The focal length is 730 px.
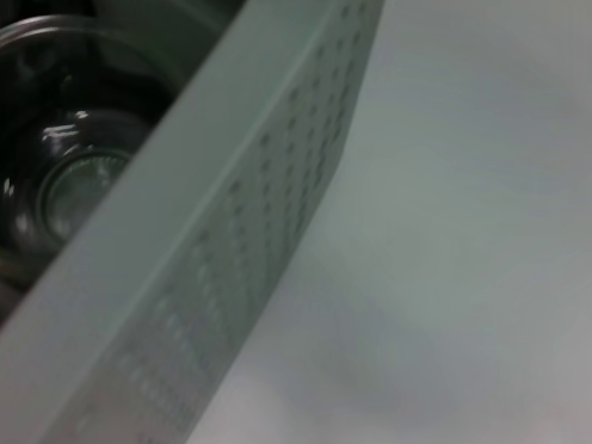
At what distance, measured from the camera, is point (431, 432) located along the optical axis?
0.22 meters

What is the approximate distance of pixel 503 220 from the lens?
247 mm

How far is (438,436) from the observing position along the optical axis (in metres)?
0.22

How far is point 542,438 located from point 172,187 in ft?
0.60

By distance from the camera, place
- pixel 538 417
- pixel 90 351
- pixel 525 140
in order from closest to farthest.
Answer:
pixel 90 351
pixel 538 417
pixel 525 140

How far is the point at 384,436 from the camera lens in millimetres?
221

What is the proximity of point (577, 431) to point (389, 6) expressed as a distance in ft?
0.54

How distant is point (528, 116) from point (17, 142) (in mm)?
174

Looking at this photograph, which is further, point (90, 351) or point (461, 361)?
point (461, 361)

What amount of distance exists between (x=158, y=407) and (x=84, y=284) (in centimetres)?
7.0

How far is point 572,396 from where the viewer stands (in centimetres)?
22.7

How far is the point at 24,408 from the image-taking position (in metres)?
0.07

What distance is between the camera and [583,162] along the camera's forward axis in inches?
10.07

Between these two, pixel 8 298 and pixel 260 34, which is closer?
pixel 260 34

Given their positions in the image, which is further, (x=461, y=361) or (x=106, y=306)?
(x=461, y=361)

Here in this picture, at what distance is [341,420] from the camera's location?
223 millimetres

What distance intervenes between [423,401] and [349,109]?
0.311ft

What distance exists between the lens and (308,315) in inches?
9.19

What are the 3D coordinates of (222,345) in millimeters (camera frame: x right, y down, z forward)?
(-18, 30, 179)

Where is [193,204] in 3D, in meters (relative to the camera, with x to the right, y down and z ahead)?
(-0.011, -0.002, 0.081)

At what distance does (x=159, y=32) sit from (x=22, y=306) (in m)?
0.21

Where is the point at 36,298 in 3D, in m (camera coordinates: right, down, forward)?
(-0.027, 0.008, 0.076)

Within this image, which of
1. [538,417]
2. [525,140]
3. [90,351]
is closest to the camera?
[90,351]
